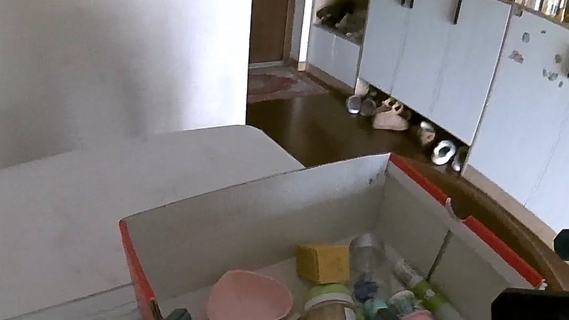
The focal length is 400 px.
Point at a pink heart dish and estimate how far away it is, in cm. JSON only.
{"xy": [250, 300], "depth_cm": 34.3}
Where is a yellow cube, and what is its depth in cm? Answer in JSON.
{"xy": [322, 262], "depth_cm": 33.4}
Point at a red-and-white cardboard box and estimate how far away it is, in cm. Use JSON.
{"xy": [287, 195], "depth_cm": 36.4}
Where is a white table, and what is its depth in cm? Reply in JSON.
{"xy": [19, 227], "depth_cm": 41.2}
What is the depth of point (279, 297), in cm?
34.7
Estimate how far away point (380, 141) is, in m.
2.236
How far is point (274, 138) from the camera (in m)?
2.135
